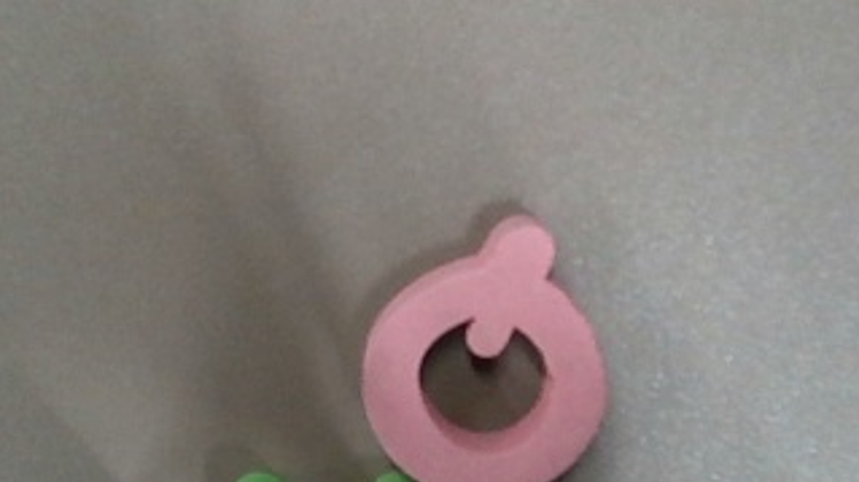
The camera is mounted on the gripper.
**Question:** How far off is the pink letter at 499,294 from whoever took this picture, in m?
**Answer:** Roughly 0.14 m.

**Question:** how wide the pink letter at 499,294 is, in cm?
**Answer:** The pink letter at 499,294: about 3 cm.

